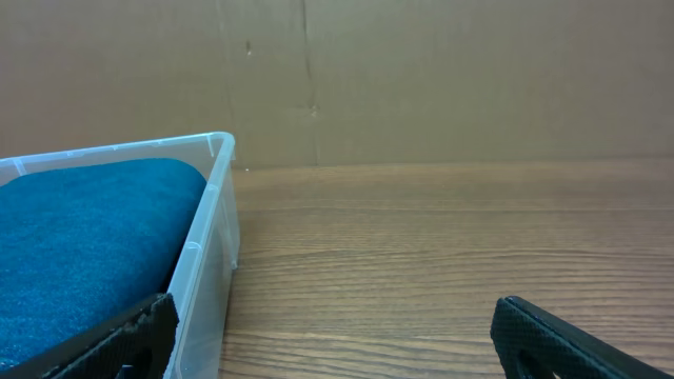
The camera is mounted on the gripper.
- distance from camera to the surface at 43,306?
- 0.163 meters
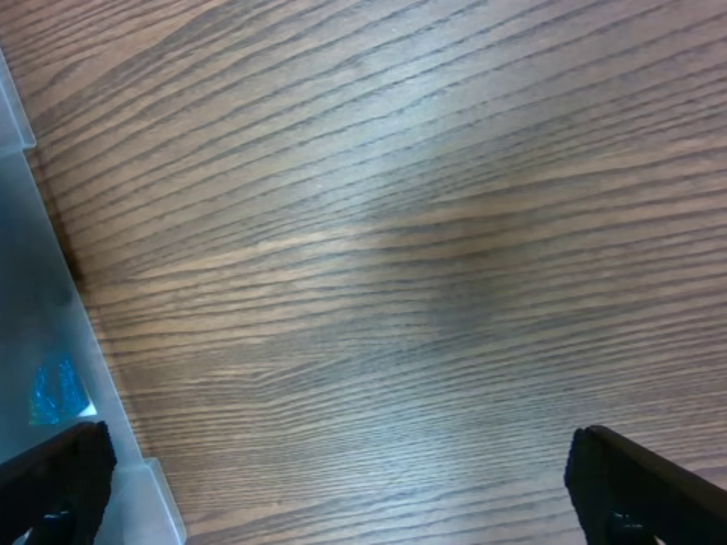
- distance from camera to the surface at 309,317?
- 0.272 meters
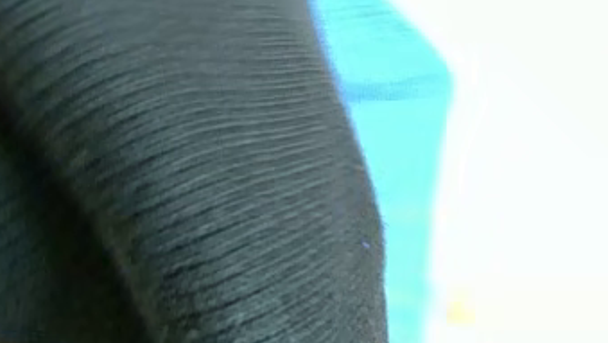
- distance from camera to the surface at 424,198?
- 0.412 meters
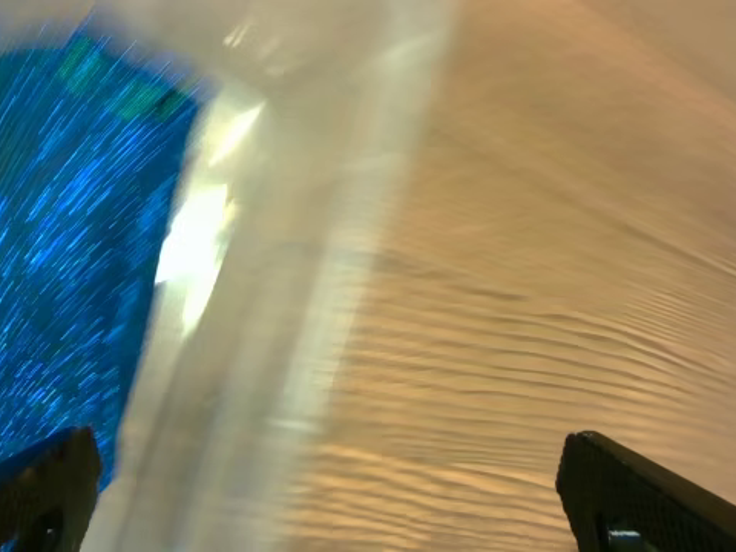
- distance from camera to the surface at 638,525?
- 0.076 meters
